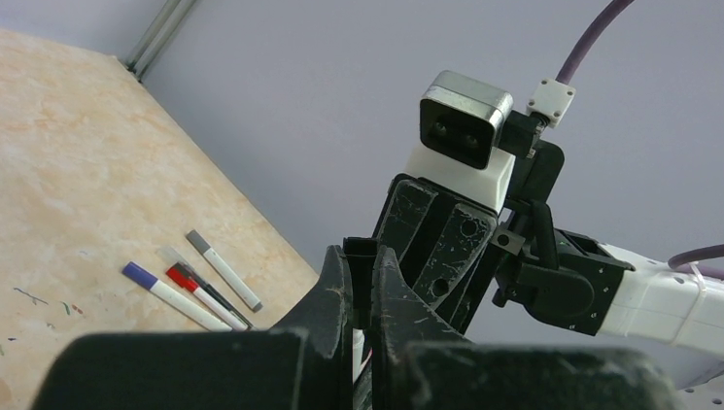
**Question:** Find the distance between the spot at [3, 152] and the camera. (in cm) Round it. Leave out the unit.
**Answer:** 39

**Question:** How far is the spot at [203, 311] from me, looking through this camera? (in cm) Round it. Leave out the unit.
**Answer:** 41

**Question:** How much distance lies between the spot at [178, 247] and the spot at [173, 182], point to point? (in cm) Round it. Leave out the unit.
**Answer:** 12

